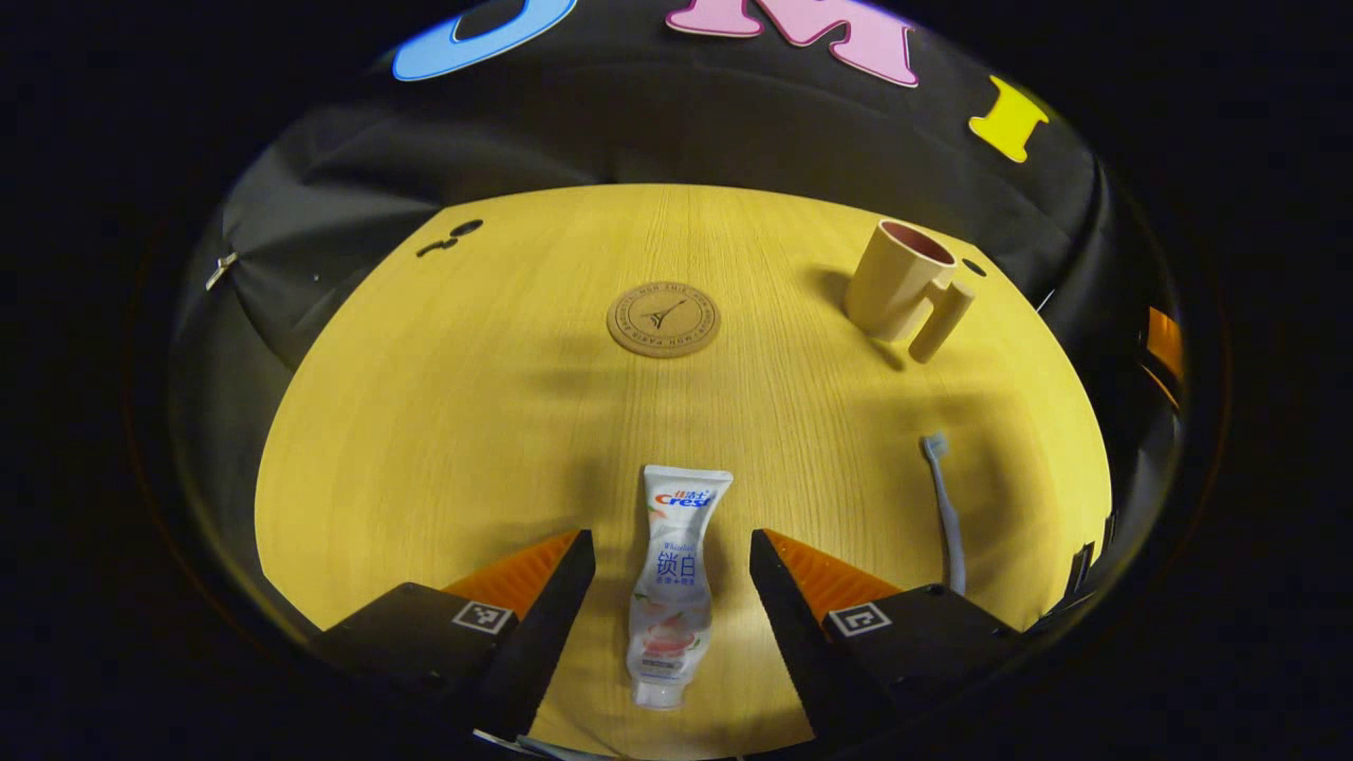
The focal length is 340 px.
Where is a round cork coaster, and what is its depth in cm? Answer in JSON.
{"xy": [663, 318], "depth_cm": 26.6}
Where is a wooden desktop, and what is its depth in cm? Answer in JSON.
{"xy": [444, 423], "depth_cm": 19.4}
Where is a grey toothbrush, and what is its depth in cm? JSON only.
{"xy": [944, 505], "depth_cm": 16.4}
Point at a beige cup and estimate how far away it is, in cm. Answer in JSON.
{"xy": [901, 280], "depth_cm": 20.9}
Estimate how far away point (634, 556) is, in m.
0.156
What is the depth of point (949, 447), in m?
0.195
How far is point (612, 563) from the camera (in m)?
0.152
